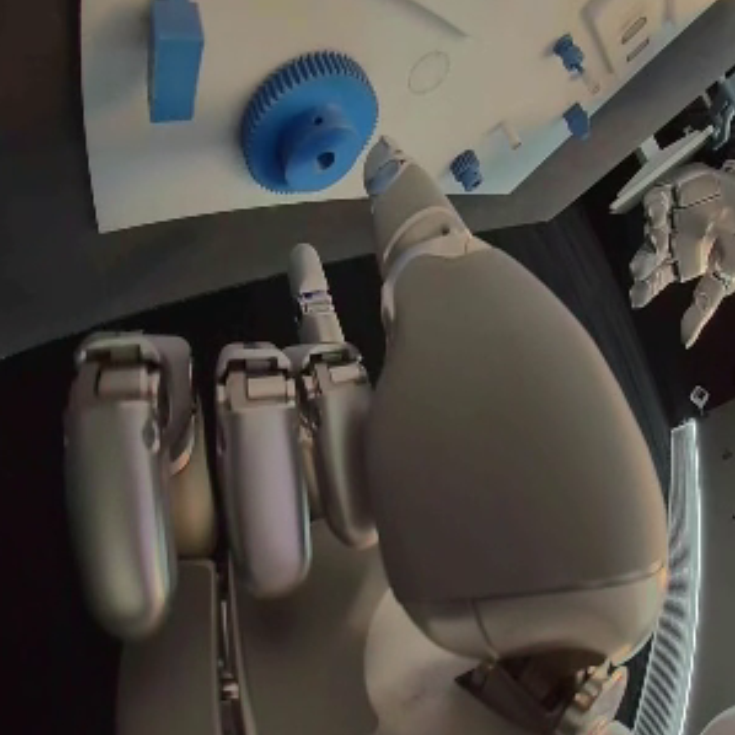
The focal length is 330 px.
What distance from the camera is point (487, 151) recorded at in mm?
238

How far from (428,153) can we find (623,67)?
0.629 ft

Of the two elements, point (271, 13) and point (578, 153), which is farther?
point (578, 153)

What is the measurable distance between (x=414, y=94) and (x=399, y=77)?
18 millimetres

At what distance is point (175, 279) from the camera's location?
0.199 metres

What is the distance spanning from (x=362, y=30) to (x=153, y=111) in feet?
0.265

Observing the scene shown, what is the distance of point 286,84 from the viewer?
0.325 feet

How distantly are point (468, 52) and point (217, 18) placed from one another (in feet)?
0.398

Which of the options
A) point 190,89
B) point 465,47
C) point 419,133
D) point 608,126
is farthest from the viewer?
point 608,126

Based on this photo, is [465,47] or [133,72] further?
[465,47]

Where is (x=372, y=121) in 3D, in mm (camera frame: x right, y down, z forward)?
(1, -88, 131)

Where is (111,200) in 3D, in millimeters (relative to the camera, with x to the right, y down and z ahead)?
(-111, -53, 111)

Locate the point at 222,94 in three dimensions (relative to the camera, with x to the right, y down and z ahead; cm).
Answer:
(-5.5, -7.7, 9.7)

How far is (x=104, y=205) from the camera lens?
11.1 cm

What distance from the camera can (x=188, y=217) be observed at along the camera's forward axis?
0.154 metres

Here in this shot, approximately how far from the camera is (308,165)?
124mm

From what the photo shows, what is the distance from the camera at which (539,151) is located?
28.6 cm

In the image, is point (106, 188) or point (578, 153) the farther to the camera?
point (578, 153)

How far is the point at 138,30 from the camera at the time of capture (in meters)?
0.062

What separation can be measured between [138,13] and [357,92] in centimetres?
8.4

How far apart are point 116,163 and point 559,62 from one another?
25.9cm

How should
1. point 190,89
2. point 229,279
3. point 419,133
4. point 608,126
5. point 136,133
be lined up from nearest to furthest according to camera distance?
point 190,89 → point 136,133 → point 419,133 → point 229,279 → point 608,126

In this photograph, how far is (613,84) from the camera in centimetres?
21.0
